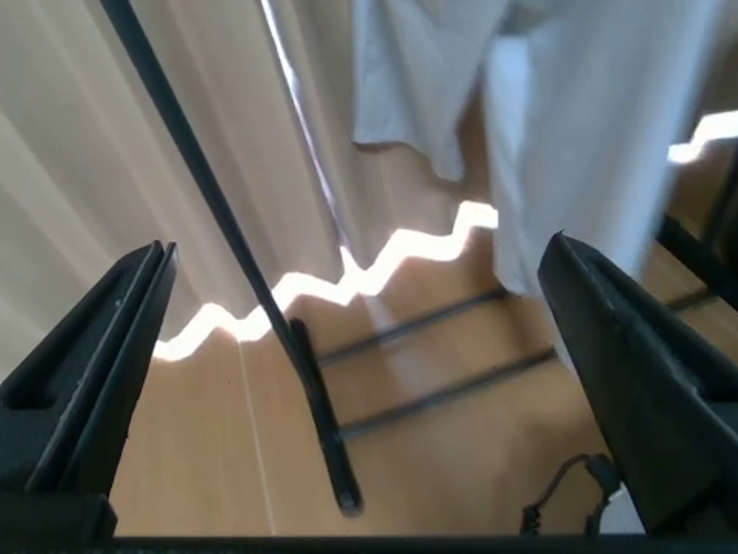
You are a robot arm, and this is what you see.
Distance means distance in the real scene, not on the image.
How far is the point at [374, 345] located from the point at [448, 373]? Around 0.141 m.
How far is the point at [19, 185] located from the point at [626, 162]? Around 0.724 m.
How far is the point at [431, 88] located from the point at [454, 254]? Around 0.464 m.
